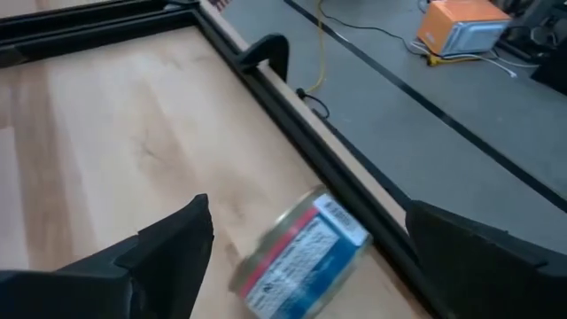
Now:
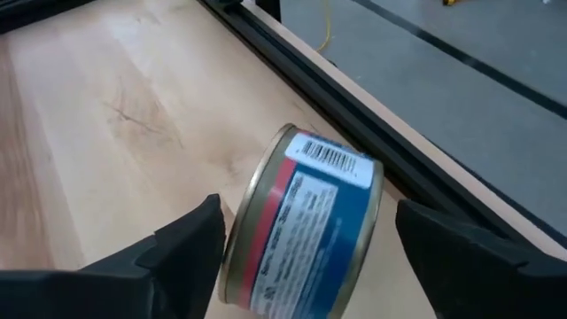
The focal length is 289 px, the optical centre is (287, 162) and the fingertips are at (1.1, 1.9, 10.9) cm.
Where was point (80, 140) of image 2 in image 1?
[107, 168]
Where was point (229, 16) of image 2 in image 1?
[246, 76]
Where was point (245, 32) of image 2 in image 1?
[258, 91]
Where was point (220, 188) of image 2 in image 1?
[225, 225]
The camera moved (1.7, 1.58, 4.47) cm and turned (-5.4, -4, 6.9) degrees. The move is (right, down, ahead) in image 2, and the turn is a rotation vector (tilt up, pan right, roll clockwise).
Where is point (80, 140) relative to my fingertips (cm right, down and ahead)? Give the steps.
Same point in image 1: (107, 168)
Lens distortion: small
With the camera's turn undone = (107, 168) rotated by (5.4, 4, -6.9) degrees = (134, 161)
Shift in x = 134 − 80 = 54 px
Pixels from centre = 134 − 287 = -153 px
Depth = (focal length × move right − pixels from centre × move ahead) ÷ shift = (289 × 1.7 − (-153) × 4.47) ÷ 54 = (491.3 − (-683.91)) ÷ 54 = 1175.21 ÷ 54 = 21.8 cm
Right of the camera ≈ -15.9 cm
Down from the camera ≈ -1.7 cm
Offset = (right, down, depth) − fingertips = (-15.9, -1.7, 21.8) − (1.1, 1.9, 10.9) = (-17.0, -3.6, 10.9) cm
Would the fingertips close on that exact spot? no
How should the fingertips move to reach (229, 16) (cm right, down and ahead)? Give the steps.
Same point in image 1: (246, 76)
Lens distortion: small
With the camera's turn undone = (246, 76) rotated by (5.4, 4, -6.9) degrees = (253, 51)
Shift in y = 51 − 16 = 35 px
Pixels from centre = 51 − 162 = -111 px
Depth = (focal length × move down − pixels from centre × move ahead) ÷ shift = (289 × 1.58 − (-111) × 4.47) ÷ 35 = (456.62 − (-496.17)) ÷ 35 = 952.79 ÷ 35 = 27.2 cm
Right of the camera ≈ -5.6 cm
Down from the camera ≈ -13.9 cm
Offset = (right, down, depth) − fingertips = (-5.6, -13.9, 27.2) − (1.1, 1.9, 10.9) = (-6.7, -15.8, 16.3) cm
Would the fingertips close on that exact spot? no
